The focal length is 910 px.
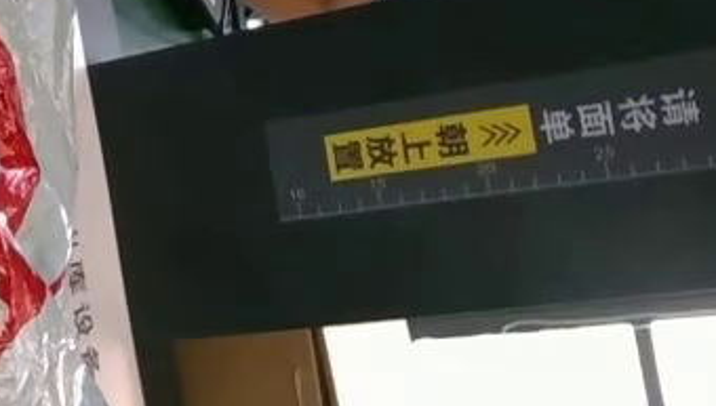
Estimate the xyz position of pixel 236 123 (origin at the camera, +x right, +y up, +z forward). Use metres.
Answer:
(-0.064, 0.042, 0.467)

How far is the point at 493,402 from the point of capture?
11.889ft

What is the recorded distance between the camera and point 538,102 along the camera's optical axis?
434mm

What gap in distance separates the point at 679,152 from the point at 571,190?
47mm

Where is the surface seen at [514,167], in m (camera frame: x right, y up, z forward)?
(0.070, 0.018, 0.439)

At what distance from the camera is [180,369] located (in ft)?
1.818

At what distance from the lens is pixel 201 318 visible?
0.486 meters

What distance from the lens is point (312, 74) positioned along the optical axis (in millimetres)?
455

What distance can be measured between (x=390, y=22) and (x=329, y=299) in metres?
0.141

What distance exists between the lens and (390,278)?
0.458m

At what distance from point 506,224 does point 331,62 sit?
0.113 metres

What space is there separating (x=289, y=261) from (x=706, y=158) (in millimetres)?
195

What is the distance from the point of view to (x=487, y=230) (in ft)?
1.461

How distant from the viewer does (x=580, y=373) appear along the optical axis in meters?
3.526

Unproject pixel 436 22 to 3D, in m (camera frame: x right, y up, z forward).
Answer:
(0.036, 0.087, 0.439)

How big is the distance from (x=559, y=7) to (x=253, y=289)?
203 millimetres

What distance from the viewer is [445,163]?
44.6cm
